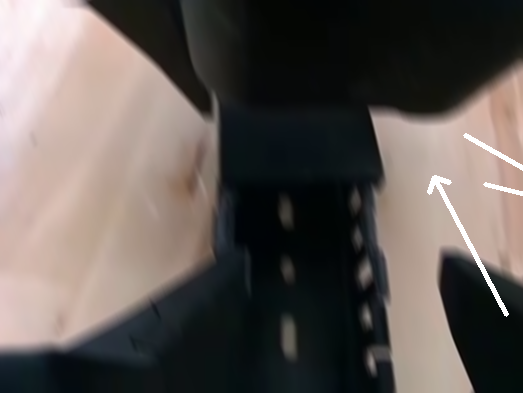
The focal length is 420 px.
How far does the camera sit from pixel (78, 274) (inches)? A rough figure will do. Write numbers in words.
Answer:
six inches
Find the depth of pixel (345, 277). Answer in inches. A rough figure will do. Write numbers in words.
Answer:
six inches
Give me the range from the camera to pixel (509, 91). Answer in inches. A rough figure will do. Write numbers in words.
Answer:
eight inches
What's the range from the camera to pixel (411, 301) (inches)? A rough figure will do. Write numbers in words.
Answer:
six inches
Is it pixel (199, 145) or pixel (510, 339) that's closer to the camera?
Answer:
pixel (510, 339)
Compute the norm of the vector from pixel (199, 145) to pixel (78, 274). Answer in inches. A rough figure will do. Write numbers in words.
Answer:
three inches
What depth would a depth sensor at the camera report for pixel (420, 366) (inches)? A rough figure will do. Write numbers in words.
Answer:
six inches
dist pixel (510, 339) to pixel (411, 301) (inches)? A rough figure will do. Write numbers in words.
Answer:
four inches
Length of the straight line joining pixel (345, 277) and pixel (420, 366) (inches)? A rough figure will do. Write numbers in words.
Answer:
two inches
